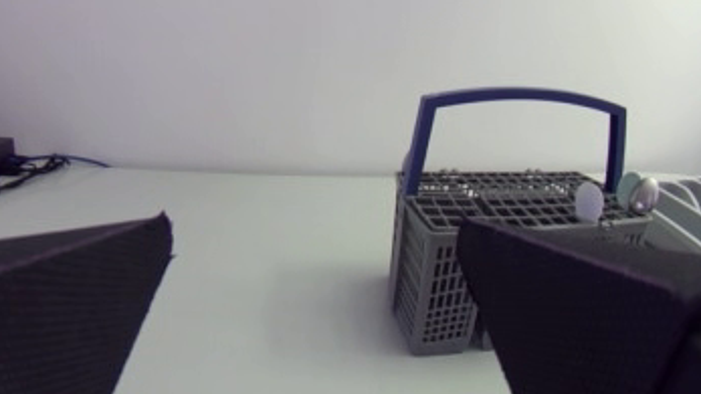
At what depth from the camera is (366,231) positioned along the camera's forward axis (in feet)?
1.989

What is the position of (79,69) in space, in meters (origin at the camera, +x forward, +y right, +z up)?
(0.692, -0.484, 0.211)

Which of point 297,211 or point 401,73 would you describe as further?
point 401,73

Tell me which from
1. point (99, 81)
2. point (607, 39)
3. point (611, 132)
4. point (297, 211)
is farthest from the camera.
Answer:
point (607, 39)

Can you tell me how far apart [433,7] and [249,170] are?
1.434 ft

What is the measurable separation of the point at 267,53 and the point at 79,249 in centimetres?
71.3

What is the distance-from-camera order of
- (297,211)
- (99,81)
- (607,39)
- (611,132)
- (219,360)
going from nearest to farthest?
(219,360) < (611,132) < (297,211) < (99,81) < (607,39)

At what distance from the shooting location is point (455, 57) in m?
0.779

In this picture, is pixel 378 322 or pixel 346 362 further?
pixel 378 322

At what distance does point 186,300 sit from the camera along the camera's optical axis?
0.424 m

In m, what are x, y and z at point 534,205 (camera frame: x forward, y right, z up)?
(0.379, 0.160, -0.012)

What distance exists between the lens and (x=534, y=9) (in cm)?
76.3

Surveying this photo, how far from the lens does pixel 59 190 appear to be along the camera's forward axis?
0.626 metres

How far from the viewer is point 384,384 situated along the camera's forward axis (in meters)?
0.339

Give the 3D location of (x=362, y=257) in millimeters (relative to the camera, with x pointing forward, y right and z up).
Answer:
(536, 15, -72)

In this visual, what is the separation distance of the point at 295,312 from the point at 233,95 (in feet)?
1.492

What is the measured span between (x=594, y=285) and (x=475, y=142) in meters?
0.810

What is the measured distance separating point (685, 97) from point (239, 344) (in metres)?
1.104

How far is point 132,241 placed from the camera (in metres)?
0.090

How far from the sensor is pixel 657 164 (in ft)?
3.071

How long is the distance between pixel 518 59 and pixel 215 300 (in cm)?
67.8

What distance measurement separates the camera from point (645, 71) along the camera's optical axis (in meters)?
0.845

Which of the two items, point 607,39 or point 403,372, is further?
point 607,39
